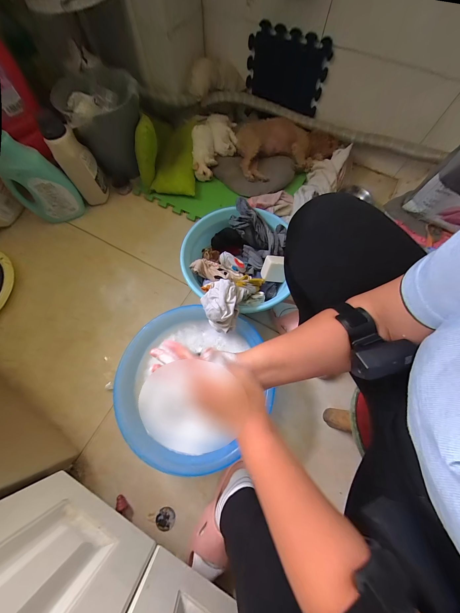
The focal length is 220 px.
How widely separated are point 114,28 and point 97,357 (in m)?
1.16

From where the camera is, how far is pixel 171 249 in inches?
31.28

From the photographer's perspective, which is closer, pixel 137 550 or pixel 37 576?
pixel 37 576

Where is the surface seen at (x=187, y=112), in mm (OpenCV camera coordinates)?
(-180, -829, 945)

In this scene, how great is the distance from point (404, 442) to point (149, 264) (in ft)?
2.55

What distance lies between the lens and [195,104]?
3.022ft

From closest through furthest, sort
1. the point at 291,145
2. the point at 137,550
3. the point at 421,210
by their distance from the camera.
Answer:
the point at 137,550
the point at 421,210
the point at 291,145

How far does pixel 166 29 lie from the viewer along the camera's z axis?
72.6cm

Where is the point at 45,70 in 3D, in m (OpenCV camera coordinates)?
(-0.598, -0.767, 0.719)

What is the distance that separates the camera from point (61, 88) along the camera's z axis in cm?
75.1

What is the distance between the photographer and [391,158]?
2.920 ft

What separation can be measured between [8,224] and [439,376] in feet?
3.98

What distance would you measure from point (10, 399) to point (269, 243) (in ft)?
2.79

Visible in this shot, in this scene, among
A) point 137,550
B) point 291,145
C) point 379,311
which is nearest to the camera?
point 379,311

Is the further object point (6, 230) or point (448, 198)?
point (6, 230)

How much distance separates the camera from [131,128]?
79.4 centimetres

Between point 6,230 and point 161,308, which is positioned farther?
point 6,230

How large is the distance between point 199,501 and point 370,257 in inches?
24.91

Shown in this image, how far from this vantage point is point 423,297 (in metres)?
0.22

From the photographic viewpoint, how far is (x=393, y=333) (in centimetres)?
27.0

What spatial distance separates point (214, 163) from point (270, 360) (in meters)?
0.88

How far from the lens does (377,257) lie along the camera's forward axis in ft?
1.12

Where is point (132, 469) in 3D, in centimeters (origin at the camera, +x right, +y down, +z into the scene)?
(-24.7, 41.3, 56.1)
